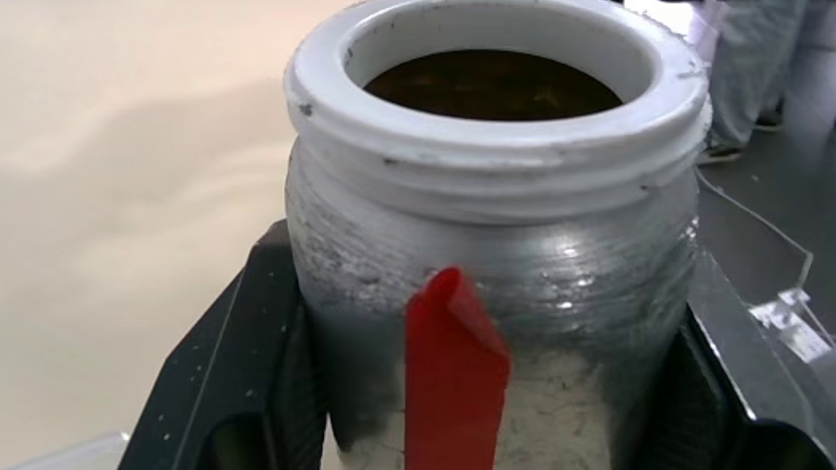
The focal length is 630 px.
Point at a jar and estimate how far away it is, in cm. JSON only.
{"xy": [566, 216], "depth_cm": 5.5}
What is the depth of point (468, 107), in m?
0.08
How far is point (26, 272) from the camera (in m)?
0.27
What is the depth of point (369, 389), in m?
0.07
